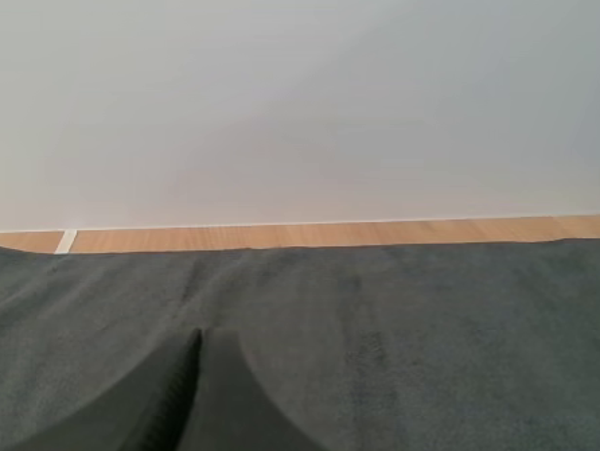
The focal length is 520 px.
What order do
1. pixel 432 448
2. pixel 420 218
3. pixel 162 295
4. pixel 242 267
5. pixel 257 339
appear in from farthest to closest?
1. pixel 420 218
2. pixel 242 267
3. pixel 162 295
4. pixel 257 339
5. pixel 432 448

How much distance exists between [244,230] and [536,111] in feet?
0.927

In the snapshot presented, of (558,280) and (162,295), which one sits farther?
(558,280)

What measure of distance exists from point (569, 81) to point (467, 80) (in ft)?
0.301

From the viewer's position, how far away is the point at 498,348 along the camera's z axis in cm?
35.2

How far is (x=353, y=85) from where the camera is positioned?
44.5 centimetres

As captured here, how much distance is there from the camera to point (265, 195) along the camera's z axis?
0.486 metres

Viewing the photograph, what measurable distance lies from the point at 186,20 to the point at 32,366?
27.5cm

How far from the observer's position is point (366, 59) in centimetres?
43.6

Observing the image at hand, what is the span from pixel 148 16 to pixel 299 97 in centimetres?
13.7

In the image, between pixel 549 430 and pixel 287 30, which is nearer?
pixel 549 430

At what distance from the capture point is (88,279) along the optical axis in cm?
40.1

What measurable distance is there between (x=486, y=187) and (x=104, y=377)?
0.379 meters

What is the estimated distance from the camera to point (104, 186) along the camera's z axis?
46.1 cm

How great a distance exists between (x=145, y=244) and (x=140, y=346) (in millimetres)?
139

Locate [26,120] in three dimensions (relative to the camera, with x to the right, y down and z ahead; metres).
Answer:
(-0.232, -0.089, 0.423)

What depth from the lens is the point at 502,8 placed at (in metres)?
0.430

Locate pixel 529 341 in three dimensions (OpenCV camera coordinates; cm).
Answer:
(15.3, 7.7, 36.1)

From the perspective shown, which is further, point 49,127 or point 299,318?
point 49,127

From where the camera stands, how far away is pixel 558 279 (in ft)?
1.407

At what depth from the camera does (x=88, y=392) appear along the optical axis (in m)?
0.299

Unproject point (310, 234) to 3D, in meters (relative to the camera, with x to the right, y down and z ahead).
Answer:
(0.008, 0.008, 0.483)

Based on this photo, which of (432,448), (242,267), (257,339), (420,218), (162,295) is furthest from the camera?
(420,218)
